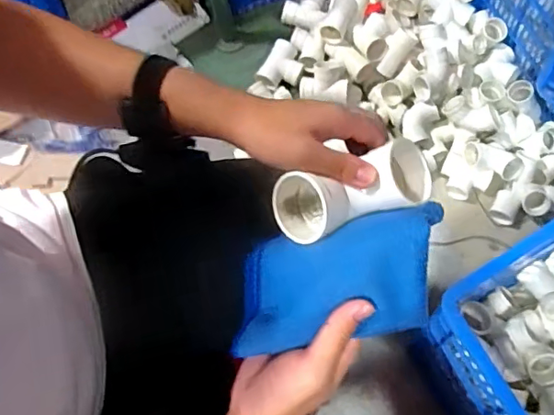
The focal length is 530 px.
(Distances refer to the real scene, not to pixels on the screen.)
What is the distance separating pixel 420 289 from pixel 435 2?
3.316ft

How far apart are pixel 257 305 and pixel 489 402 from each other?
472 mm

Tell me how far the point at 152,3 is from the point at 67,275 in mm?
857

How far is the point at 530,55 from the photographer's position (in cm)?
109.6

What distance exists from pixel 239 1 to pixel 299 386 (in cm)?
112.5

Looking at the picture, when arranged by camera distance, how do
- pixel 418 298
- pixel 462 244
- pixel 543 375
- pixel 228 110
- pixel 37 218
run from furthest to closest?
pixel 462 244, pixel 543 375, pixel 37 218, pixel 228 110, pixel 418 298

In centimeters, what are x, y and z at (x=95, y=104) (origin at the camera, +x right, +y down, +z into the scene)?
(-13.4, -7.9, 42.6)

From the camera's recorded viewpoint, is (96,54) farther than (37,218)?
No

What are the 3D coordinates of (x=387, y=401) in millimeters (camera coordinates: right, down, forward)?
(219, 378, 1025)

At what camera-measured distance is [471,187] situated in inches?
43.59

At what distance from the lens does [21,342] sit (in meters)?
0.357

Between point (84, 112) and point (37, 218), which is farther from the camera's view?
point (37, 218)

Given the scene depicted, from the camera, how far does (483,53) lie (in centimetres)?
114.0

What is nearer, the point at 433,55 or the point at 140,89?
the point at 140,89

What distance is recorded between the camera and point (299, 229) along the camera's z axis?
432mm

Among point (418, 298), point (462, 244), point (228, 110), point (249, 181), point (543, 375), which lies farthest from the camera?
point (462, 244)

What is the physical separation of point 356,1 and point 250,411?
104.0cm

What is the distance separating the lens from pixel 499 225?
1086 mm

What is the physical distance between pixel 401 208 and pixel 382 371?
0.730 metres

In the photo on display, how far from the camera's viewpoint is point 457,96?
1.113 m

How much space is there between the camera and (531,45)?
1084 mm

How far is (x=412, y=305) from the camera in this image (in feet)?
1.192

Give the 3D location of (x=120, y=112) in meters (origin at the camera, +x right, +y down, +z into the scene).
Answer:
(-0.116, -0.074, 0.429)
